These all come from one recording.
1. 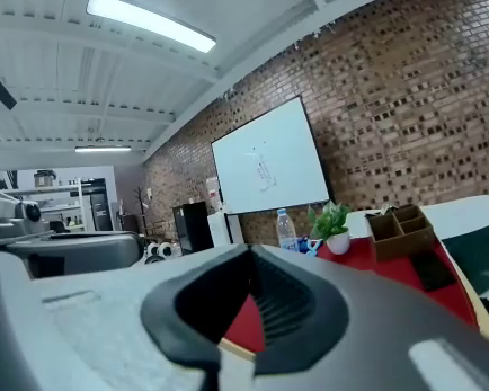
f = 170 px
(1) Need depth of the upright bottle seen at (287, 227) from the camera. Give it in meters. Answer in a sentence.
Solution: Along the camera's viewing axis, the upright bottle seen at (287, 227) is 0.61 m out.
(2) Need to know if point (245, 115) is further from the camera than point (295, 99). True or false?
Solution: true
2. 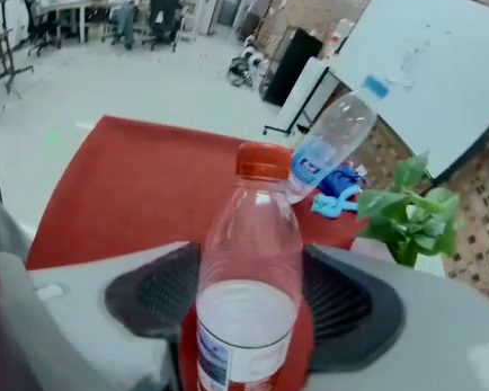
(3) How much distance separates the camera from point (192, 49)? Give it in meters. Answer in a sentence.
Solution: The camera sees point (192, 49) at a depth of 2.57 m.
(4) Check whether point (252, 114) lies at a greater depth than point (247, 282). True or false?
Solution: true
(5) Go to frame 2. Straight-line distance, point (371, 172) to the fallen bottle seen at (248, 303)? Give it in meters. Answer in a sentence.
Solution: Measured point to point, point (371, 172) and the fallen bottle seen at (248, 303) are 1.51 m apart.
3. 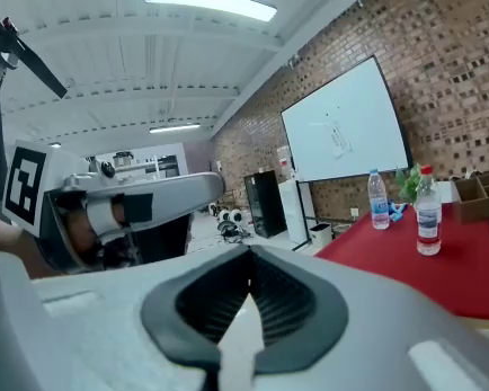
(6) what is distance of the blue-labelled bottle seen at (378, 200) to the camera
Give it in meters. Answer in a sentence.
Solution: The camera's distance to the blue-labelled bottle seen at (378, 200) comes out to 0.54 m.
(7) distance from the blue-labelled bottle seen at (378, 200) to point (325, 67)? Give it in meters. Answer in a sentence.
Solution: Between the blue-labelled bottle seen at (378, 200) and point (325, 67), the distance is 1.81 m.
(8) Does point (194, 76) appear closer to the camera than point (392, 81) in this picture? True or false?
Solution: false
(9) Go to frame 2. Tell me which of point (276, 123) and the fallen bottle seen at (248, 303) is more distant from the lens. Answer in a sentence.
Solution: Out of point (276, 123) and the fallen bottle seen at (248, 303), the one further from the camera is point (276, 123).
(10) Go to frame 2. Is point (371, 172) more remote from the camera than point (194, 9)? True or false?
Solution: false
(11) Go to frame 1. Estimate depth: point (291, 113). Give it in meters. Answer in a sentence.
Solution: The estimated depth of point (291, 113) from the camera is 1.32 m.
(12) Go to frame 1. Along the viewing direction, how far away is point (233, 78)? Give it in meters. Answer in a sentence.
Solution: Along the camera's viewing axis, point (233, 78) is 2.03 m out.
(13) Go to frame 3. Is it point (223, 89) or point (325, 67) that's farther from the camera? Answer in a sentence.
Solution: Given point (223, 89) and point (325, 67), the farther one from the lens is point (223, 89).
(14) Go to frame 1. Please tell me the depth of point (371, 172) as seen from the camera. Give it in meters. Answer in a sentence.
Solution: The range from the camera to point (371, 172) is 1.26 m.
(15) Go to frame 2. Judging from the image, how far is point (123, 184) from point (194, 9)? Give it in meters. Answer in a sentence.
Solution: In the real scene, point (123, 184) and point (194, 9) are separated by 4.69 m, point to point.
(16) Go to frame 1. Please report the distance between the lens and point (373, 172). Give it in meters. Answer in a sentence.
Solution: Seen from the camera, point (373, 172) lies at a depth of 1.25 m.
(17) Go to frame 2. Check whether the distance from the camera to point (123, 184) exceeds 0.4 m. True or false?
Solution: false
